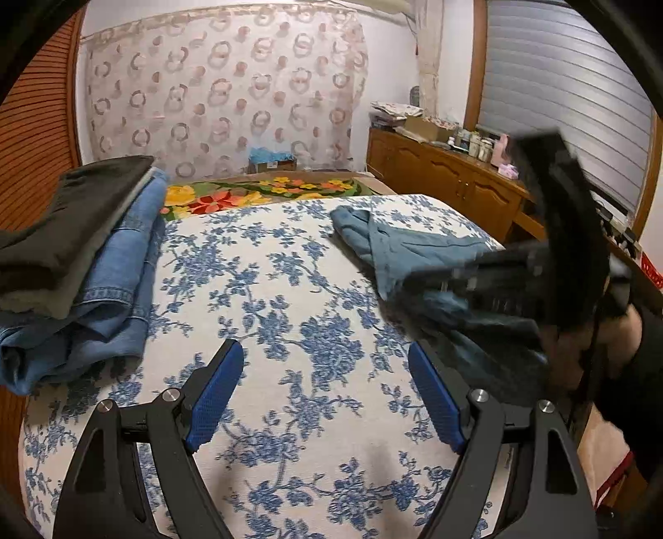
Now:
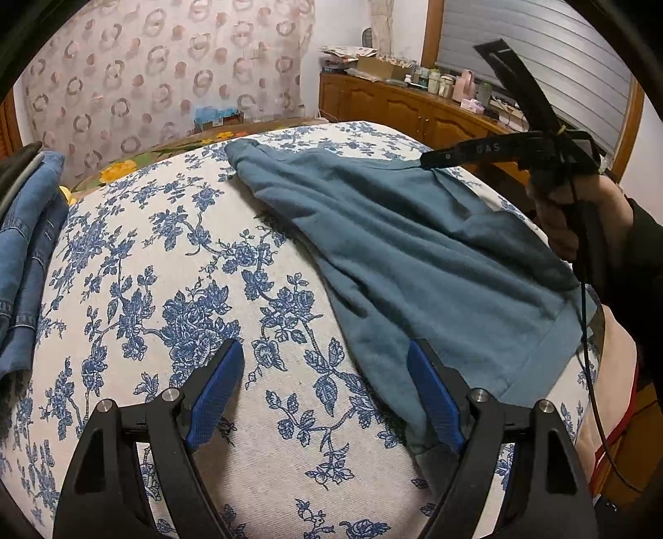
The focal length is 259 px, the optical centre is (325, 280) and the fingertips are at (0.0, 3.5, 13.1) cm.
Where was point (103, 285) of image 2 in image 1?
[234, 301]
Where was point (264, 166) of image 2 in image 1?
[367, 235]
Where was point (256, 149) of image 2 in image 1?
[356, 219]
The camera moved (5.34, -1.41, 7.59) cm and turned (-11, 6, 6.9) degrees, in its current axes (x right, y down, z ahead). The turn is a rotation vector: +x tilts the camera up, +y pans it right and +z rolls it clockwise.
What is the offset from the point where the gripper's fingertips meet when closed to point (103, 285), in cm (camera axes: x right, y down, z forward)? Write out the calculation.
In image 1: (234, 301)
Lens distortion: too large to triangulate
Depth: about 13.1 cm
Right of the camera: about -15.5 cm
Down from the camera: about 0.3 cm
Offset = (right, down, depth) - fingertips = (-15.5, 0.3, 13.1) - (0.0, 3.5, 13.1) = (-15.5, -3.2, 0.0) cm
Would closing now pinch that exact spot? no
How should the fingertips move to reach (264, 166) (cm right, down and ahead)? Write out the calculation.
In image 1: (367, 235)
Lens distortion: too large to triangulate
Depth: about 19.6 cm
Right of the camera: about -5.1 cm
Down from the camera: about -9.4 cm
Offset = (right, down, depth) - fingertips = (-5.1, -9.4, 19.6) - (0.0, 3.5, 13.1) = (-5.1, -12.9, 6.5) cm
Would closing now pinch that exact spot? no
